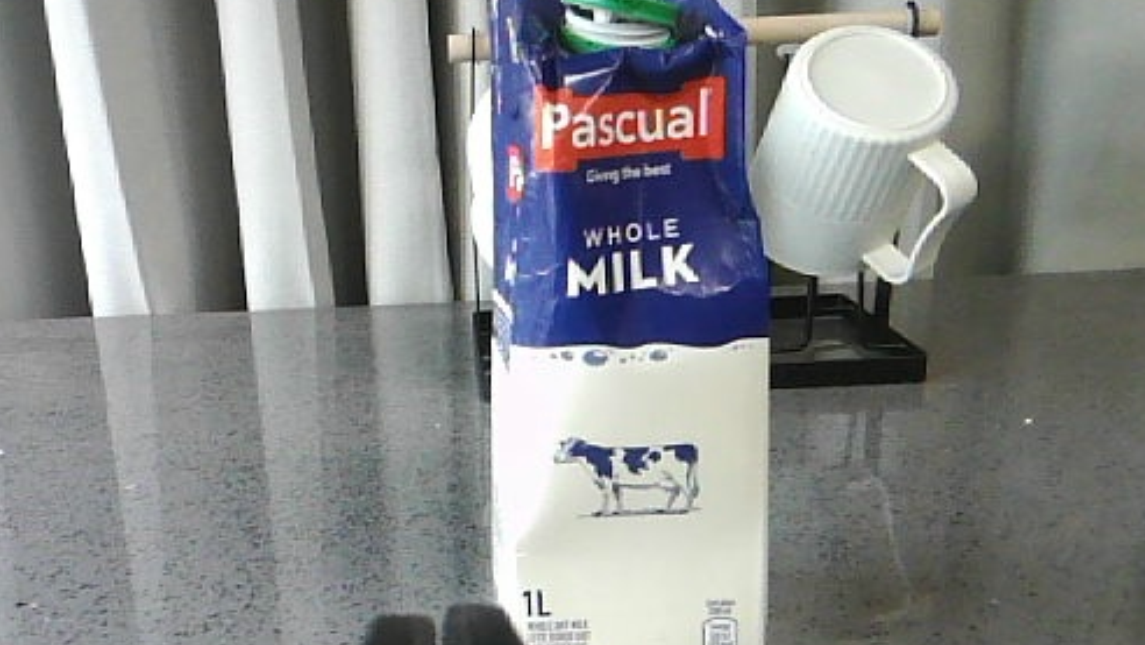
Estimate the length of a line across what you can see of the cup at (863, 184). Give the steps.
Actual span ~ 11.6 cm
Endpoints: (856, 272), (877, 29)
Apparent span = sqrt((877 - 856)**2 + (272 - 29)**2) = 244 px
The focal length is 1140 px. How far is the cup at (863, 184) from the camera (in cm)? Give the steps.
Depth = focal length * actual span / apparent span = 1140 * 11.6 / 244 = 54.2 cm
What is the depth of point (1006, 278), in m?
0.769
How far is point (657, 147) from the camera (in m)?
0.287
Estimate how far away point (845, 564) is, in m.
0.403
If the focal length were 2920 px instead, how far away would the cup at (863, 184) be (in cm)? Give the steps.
Depth = focal length * actual span / apparent span = 2920 * 11.6 / 244 = 138.8 cm
